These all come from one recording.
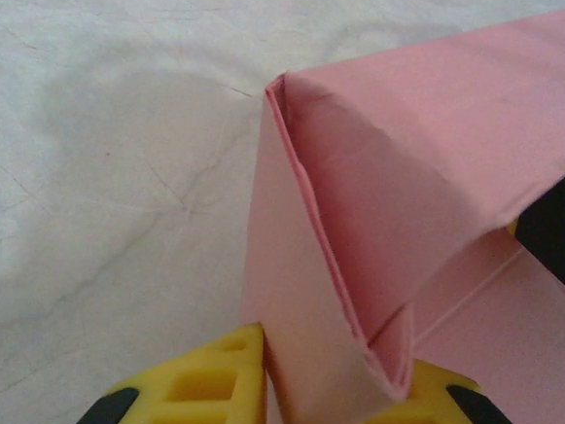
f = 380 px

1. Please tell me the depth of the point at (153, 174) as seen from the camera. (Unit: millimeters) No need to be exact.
153
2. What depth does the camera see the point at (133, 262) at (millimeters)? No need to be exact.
136
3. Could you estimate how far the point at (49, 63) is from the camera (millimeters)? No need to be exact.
161
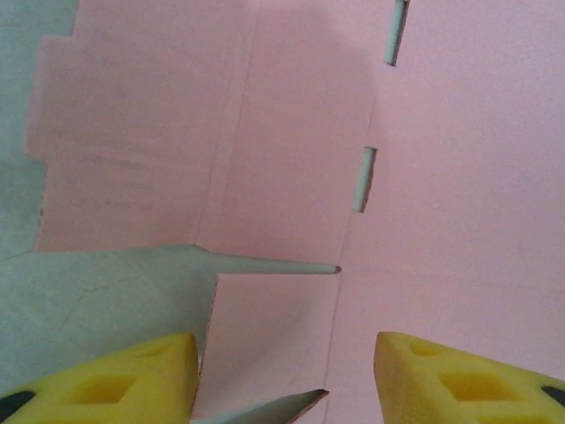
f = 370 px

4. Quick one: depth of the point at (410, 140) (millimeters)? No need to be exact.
119
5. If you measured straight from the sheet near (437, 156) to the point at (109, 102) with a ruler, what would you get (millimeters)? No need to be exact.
102
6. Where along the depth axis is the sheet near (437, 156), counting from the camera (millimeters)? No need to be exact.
125
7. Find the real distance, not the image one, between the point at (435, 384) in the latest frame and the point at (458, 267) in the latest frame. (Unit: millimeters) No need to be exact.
82
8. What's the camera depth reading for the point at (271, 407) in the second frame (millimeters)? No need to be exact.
111
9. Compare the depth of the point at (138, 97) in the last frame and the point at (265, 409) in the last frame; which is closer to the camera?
point at (138, 97) in the last frame
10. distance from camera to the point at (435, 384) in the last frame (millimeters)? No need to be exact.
64
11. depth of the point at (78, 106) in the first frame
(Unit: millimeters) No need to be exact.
156
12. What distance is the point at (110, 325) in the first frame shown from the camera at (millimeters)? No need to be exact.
125
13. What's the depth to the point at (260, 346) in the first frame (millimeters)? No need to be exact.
79
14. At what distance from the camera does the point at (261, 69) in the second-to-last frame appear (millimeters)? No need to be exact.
194
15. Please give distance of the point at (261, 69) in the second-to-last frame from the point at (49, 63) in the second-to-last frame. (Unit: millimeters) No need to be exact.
95
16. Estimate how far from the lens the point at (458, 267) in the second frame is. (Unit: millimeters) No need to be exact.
137
